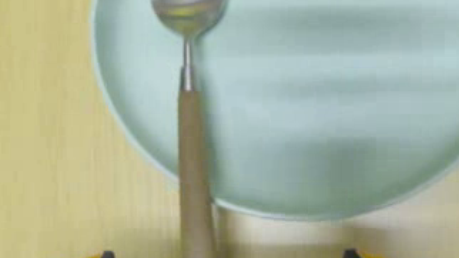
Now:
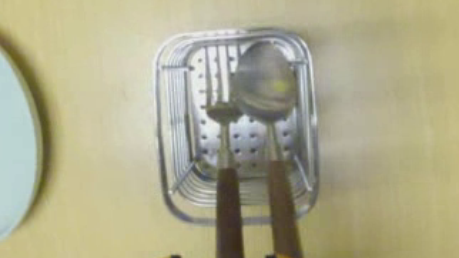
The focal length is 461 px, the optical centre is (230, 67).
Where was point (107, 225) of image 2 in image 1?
out of view
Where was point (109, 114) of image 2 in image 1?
out of view
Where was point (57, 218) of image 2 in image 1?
out of view
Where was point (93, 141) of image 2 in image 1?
out of view
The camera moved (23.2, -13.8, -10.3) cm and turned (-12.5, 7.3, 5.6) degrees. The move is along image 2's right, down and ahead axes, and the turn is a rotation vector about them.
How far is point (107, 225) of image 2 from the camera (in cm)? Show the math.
In image 1: out of view, so can't triangulate
Estimated depth ≈ 31.2 cm
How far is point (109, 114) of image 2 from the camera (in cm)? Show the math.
In image 1: out of view, so can't triangulate
Estimated depth ≈ 31.4 cm
